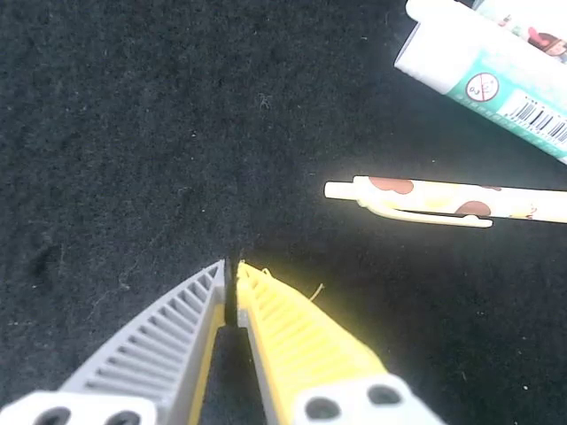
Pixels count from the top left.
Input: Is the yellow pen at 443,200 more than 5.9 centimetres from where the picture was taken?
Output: yep
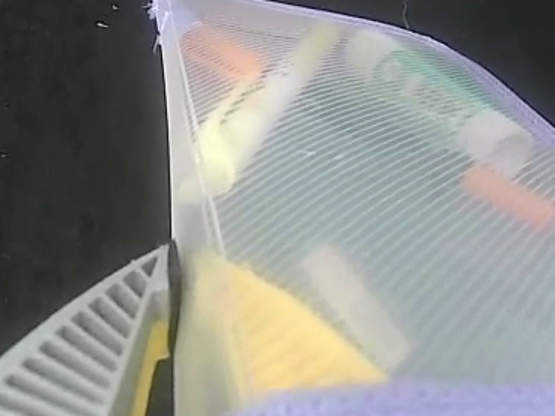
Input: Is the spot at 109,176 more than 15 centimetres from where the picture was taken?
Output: yep
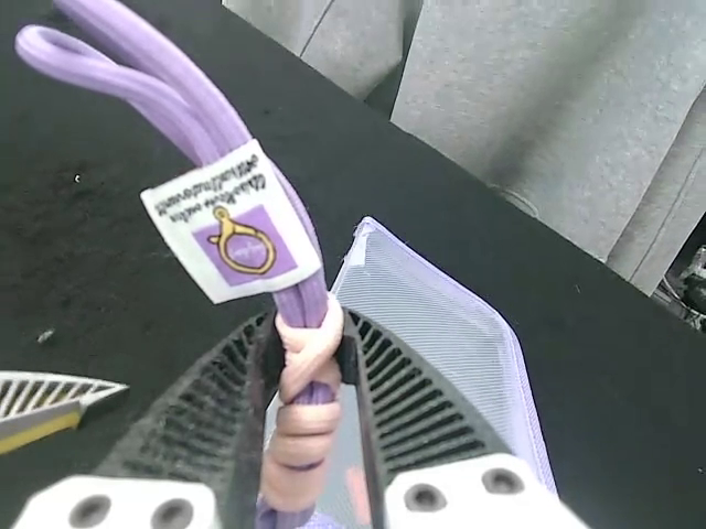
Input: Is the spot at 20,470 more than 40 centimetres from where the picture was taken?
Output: nope
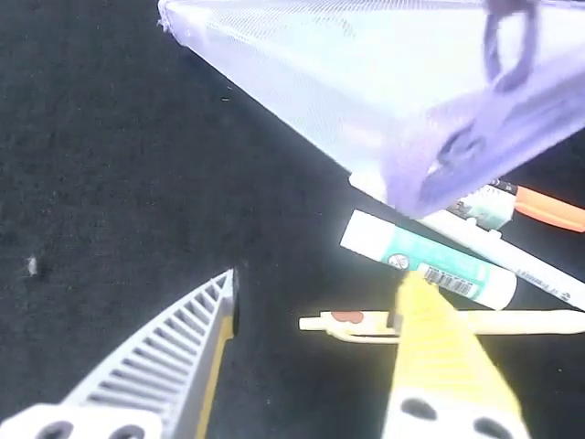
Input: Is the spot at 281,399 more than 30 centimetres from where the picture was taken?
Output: nope
